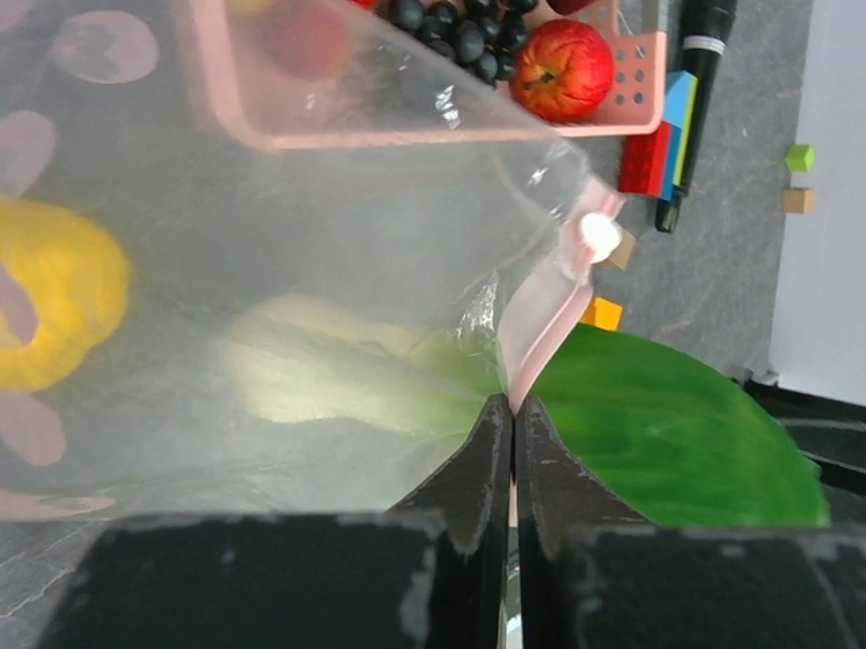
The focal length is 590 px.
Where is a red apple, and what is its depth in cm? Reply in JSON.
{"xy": [562, 68], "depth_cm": 37.1}
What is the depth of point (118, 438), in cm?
29.4
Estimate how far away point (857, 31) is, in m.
0.72
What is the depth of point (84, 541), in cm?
28.5
